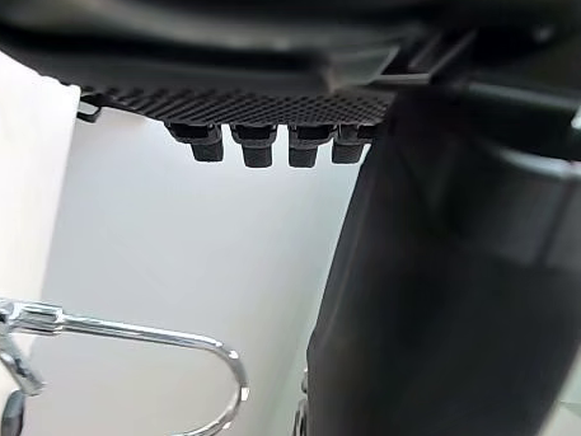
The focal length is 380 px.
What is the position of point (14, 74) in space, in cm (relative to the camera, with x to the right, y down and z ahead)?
(-36.3, -18.9, 48.7)

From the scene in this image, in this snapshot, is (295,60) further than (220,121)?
No

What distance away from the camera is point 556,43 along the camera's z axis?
4.8cm

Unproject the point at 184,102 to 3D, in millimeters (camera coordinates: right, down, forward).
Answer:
(-19, -21, 69)

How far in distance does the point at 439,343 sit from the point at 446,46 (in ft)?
0.130

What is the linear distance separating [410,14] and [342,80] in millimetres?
12

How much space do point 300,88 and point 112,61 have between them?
0.026 meters

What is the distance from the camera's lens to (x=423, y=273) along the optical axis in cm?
5.3

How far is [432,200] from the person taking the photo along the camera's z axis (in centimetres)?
5.1

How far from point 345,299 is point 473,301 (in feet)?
0.064

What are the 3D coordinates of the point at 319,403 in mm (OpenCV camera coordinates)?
(5, 33, 66)

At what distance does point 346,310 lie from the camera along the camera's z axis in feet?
0.204

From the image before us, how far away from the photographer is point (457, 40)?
0.049 metres

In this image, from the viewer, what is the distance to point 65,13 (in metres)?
0.044

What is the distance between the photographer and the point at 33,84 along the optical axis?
580mm

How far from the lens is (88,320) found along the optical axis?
0.486m

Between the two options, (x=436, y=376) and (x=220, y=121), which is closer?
(x=436, y=376)

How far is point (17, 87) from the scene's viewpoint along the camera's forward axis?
0.509 m

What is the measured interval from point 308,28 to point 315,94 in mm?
13

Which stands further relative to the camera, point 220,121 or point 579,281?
point 220,121
